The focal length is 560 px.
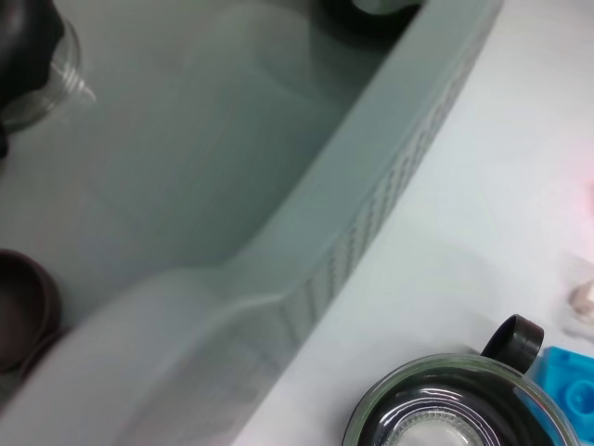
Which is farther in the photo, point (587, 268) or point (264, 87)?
point (264, 87)

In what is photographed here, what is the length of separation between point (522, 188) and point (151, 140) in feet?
0.563

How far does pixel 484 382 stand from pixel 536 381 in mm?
39

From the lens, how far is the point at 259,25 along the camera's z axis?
284 millimetres

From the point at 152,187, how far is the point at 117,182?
0.017 metres

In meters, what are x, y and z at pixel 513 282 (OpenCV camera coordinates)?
(0.094, 0.023, 0.241)

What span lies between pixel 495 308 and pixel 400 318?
0.129 ft

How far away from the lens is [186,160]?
0.867ft

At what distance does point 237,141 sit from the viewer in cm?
26.6

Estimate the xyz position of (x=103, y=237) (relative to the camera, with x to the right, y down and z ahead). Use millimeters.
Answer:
(-84, 5, 255)

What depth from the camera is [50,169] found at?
26.7 cm

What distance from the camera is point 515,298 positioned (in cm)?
23.9

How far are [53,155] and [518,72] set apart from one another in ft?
0.734

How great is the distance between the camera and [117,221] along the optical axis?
0.843 feet

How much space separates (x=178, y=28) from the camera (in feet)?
0.939

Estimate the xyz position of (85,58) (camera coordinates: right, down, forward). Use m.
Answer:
(-0.102, -0.084, 0.283)

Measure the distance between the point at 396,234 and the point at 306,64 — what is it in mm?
95

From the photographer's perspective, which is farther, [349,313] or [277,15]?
[277,15]

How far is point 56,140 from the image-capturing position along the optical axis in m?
0.271

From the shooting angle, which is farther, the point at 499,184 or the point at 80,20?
the point at 80,20

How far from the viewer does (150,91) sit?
0.276 meters
